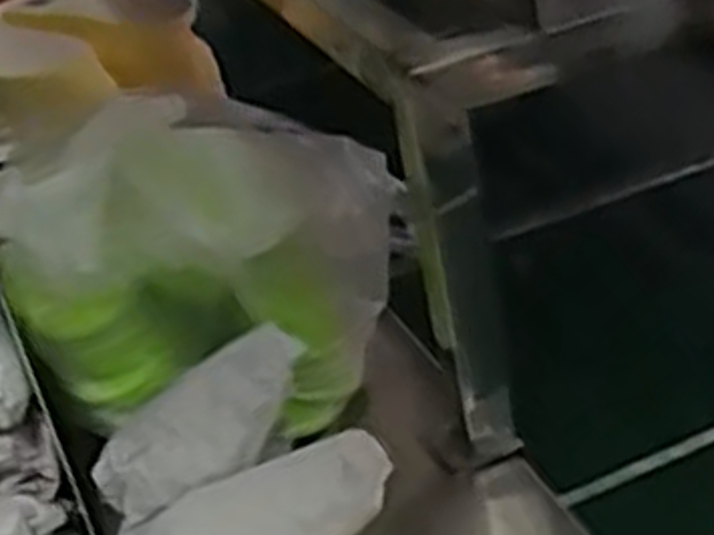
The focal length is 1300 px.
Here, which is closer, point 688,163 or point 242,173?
point 242,173

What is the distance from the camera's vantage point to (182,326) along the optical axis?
82.8 cm

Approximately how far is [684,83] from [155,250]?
0.479m

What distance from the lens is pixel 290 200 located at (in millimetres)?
829

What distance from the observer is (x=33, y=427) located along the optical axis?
74.3 centimetres

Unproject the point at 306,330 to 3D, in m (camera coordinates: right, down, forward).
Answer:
(-0.032, 0.041, 0.842)

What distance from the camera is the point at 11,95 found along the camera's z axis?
1.212 meters

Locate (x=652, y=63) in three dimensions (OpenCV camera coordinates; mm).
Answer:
(235, -163, 1017)

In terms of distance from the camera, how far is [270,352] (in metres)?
0.735

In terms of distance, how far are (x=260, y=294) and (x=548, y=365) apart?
0.432m

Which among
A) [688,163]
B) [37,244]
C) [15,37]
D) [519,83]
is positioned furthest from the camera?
[15,37]

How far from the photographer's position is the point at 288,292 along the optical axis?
0.826 metres

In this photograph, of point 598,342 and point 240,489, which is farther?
point 598,342

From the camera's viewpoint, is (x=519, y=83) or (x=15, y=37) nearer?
(x=519, y=83)

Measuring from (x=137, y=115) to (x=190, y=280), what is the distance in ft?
0.542

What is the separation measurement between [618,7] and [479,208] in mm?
394

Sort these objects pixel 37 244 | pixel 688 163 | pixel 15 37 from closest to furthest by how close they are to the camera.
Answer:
pixel 37 244, pixel 688 163, pixel 15 37

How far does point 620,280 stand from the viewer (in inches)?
45.29

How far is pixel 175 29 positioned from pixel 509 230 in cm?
33.7

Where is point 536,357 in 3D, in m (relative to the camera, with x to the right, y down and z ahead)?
(0.163, 0.082, 1.174)

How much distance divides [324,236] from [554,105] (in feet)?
0.913

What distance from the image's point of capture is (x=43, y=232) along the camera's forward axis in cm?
77.9

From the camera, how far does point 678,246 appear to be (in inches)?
44.98
